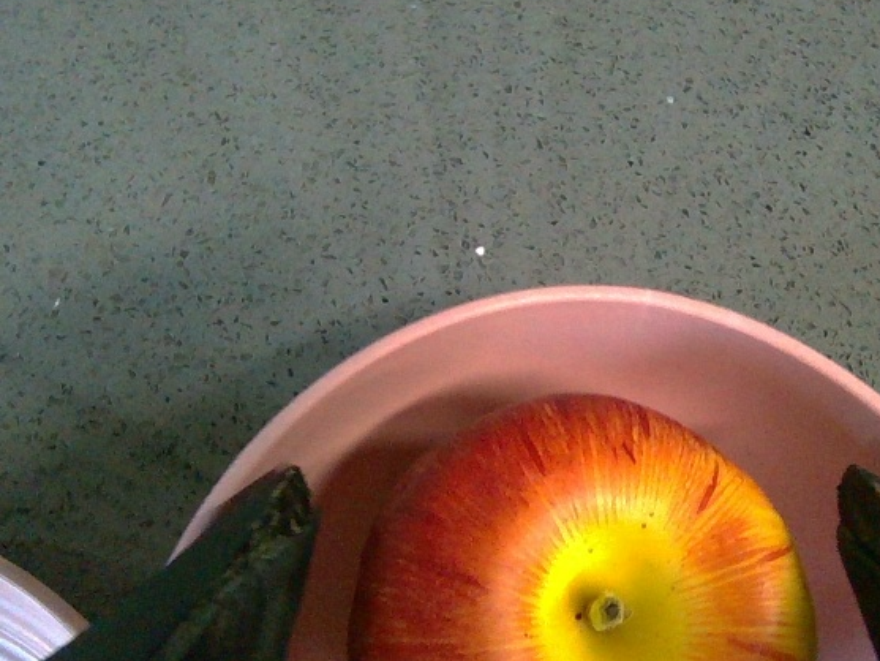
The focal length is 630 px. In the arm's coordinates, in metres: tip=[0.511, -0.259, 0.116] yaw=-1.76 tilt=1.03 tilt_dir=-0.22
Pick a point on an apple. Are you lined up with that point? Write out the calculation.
Apple: pixel (583, 565)
Going straight down, the gripper lands at: (561, 475)
Offset right in the image ≈ 0.001 m
Offset up in the image ≈ -0.015 m
Image right, in the arm's axes = (cos(yaw), sin(yaw)) = (cos(-1.76), sin(-1.76)) = (-0.188, -0.982)
Image up, in the arm's axes = (-sin(yaw), cos(yaw)) = (0.982, -0.188)
Move = offset right * image right + offset up * image up = 0.001 * (-0.188, -0.982) + (-0.015) * (0.982, -0.188) = (-0.015, 0.002) m
New position = tip + move = (0.511, -0.259) + (-0.015, 0.002) = (0.496, -0.257) m
Distance to move = sqrt((-0.015)^2 + 0.002^2) = 0.015 m
Lined up (within 0.02 m)? 0.015 < 0.02, so yes
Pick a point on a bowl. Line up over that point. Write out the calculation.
Bowl: pixel (634, 342)
Going straight down, the gripper lands at: (561, 475)
Offset right in the image ≈ 0.014 m
Offset up in the image ≈ 0.026 m
Image right, in the arm's axes = (cos(yaw), sin(yaw)) = (cos(-1.76), sin(-1.76)) = (-0.188, -0.982)
Image up, in the arm's axes = (-sin(yaw), cos(yaw)) = (0.982, -0.188)
Move = offset right * image right + offset up * image up = 0.014 * (-0.188, -0.982) + 0.026 * (0.982, -0.188) = (0.023, -0.019) m
New position = tip + move = (0.511, -0.259) + (0.023, -0.019) = (0.534, -0.278) m
Distance to move = sqrt(0.023^2 + (-0.019)^2) = 0.030 m
Lined up already (within 0.02 m)? 0.030 >= 0.02, so no
